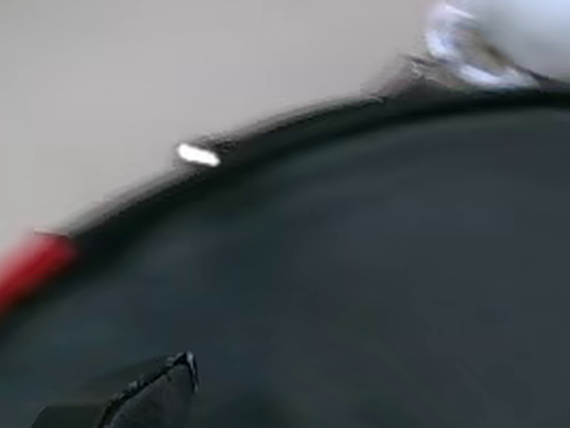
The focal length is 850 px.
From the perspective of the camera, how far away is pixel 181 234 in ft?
0.42

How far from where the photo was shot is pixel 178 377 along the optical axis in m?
0.10

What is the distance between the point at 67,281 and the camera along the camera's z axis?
0.391ft

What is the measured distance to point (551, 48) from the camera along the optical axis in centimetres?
15.7

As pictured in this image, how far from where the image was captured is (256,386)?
0.11 meters

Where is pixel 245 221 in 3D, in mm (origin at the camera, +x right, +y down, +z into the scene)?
(-6, 1, 130)

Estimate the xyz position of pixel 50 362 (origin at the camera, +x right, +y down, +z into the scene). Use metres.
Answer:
(-0.032, 0.020, 0.116)

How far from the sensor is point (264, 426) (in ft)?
0.36

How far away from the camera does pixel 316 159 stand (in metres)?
0.14

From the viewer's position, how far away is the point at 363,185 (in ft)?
0.44

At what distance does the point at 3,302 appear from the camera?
4.77 inches
